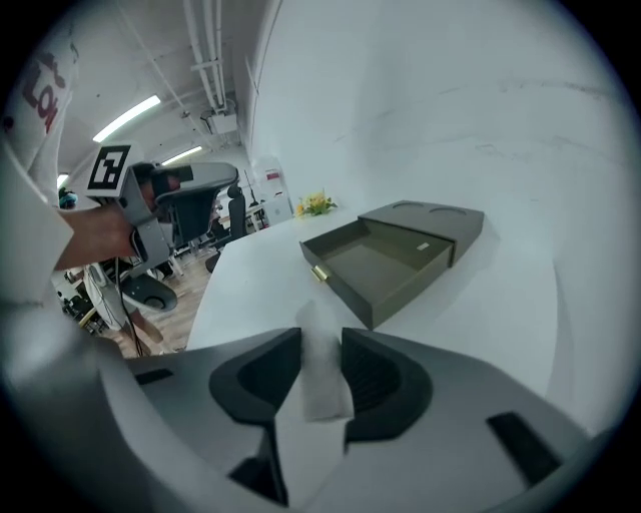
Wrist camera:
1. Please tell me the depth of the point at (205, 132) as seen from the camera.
Roughly 240.9 cm.
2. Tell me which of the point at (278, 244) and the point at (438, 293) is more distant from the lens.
It's the point at (278, 244).
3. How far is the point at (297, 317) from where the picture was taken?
The point at (297, 317) sits about 19.9 cm away.
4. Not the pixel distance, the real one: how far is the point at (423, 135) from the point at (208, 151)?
Best guess: 537.6 cm.
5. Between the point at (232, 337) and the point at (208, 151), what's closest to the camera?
The point at (232, 337), by the look of it.
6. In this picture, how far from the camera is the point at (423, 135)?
It's about 26.7 cm away.
